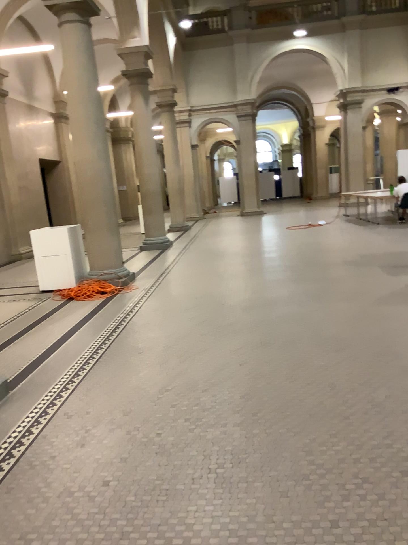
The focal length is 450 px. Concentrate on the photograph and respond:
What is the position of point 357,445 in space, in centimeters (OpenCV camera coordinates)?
(83, 97, 244)

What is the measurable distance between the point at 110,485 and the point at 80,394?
1.15m

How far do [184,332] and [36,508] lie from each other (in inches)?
97.9

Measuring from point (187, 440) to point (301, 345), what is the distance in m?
1.65

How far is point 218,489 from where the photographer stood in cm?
220

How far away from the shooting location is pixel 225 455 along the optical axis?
2.46 m

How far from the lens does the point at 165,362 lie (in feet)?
12.6

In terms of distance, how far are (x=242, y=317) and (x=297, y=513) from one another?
2897 mm

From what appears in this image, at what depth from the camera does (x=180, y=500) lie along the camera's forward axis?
2.15m

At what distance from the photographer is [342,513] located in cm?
198

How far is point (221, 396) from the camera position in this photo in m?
3.14

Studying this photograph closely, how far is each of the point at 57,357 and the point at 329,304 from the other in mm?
2897

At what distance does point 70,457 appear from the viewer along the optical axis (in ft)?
8.44

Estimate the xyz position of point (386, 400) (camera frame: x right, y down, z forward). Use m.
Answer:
(1.17, 0.85, 2.88)

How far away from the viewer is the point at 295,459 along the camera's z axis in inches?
93.4

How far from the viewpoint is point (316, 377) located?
331 centimetres

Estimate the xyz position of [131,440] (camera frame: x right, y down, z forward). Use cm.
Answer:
(-43, 104, 269)
